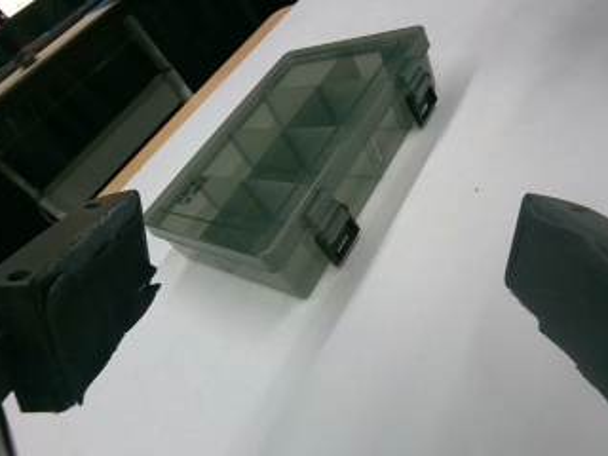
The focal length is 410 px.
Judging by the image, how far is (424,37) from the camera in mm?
275

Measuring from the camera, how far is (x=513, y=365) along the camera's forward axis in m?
0.162

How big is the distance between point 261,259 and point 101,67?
195.5cm

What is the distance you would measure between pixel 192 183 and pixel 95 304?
8.83 inches

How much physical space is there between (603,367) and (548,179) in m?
0.161

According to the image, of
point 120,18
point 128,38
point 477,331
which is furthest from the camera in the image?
point 128,38

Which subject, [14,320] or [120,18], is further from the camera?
[120,18]

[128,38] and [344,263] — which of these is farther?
[128,38]

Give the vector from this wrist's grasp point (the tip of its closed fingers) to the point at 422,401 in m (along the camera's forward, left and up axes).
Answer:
(0.057, -0.040, -0.069)

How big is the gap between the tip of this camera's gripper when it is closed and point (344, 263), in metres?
0.127

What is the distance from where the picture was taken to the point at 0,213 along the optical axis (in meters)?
1.600

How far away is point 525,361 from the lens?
16.1 cm

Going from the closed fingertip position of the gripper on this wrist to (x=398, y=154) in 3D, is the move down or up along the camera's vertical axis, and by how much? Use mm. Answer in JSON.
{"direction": "up", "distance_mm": 51}

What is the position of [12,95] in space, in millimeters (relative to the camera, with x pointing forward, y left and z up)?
(1026, 740, 335)

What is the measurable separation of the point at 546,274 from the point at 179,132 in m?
0.470

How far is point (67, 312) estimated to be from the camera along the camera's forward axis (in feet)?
0.223

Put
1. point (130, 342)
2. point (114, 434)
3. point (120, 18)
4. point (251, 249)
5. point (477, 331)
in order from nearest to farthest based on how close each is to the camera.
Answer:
point (477, 331) → point (251, 249) → point (114, 434) → point (130, 342) → point (120, 18)

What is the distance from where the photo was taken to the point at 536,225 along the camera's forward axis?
8.7 centimetres

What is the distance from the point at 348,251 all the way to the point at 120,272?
0.556 ft

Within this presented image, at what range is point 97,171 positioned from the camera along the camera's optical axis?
172.8 cm

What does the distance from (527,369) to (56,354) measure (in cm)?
16.1

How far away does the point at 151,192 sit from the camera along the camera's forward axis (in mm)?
417

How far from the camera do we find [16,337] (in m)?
0.064

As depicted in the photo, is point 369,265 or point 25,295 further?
point 369,265

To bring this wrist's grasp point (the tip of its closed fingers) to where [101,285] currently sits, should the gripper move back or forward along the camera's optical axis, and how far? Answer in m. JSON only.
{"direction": "back", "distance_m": 0.034}

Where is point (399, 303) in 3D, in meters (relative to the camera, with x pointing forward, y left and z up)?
(0.204, -0.047, -0.037)

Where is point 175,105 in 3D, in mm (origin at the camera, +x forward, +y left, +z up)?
(1989, 623, 594)
